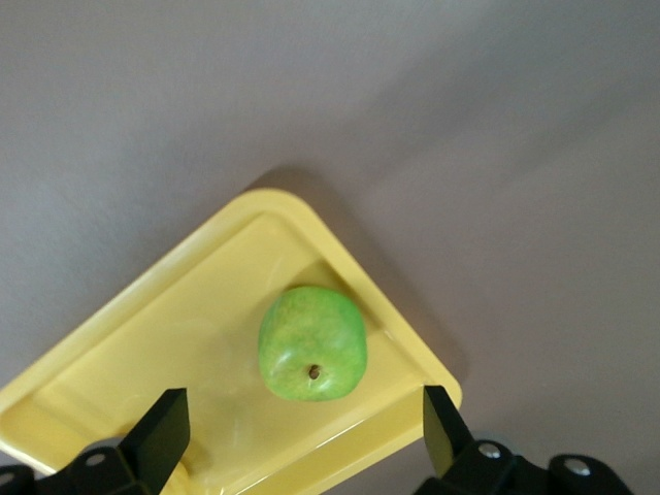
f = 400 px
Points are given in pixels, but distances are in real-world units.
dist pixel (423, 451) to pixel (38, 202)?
40.7 centimeters
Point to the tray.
(196, 320)
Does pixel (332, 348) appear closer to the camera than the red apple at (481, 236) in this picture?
Not in the image
